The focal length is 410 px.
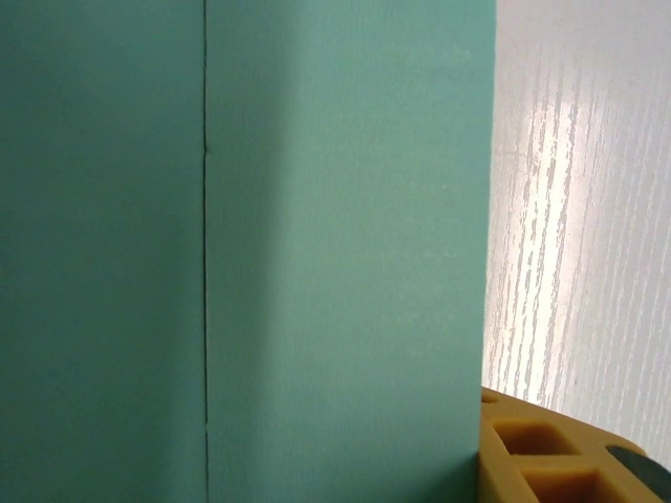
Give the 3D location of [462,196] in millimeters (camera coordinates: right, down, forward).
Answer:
(19, -8, 59)

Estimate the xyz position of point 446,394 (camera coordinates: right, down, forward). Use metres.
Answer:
(0.017, 0.021, 0.060)

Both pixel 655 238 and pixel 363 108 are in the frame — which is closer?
pixel 363 108

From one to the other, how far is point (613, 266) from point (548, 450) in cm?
12.3

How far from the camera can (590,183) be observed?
0.520 feet

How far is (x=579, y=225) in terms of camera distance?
159 millimetres

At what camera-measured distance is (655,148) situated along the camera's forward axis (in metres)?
0.158

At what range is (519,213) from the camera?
15.9cm

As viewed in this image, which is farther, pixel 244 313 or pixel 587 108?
pixel 587 108

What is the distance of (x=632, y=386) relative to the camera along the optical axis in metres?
0.161

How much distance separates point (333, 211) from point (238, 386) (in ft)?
0.091

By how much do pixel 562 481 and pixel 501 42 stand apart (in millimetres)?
153

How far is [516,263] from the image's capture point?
0.160 metres

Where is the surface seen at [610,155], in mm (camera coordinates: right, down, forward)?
(108, -37, 158)

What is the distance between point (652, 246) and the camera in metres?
0.159

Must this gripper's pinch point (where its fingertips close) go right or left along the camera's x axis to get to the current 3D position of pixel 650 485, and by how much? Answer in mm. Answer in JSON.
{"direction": "right", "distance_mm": 40}

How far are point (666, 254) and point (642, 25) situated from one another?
8.8 cm

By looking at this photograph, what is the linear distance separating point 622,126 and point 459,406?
0.498 feet

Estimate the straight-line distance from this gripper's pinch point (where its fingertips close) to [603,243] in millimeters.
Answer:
129

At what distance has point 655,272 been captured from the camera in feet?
0.523

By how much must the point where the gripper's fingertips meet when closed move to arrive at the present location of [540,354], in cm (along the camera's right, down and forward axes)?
(8.0, 0.6, 6.8)

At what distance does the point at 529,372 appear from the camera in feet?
0.530

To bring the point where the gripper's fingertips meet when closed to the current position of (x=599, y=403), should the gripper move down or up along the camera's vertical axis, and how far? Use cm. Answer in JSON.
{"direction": "down", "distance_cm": 2.6}

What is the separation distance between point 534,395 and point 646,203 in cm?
8.7

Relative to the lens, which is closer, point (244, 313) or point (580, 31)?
point (244, 313)
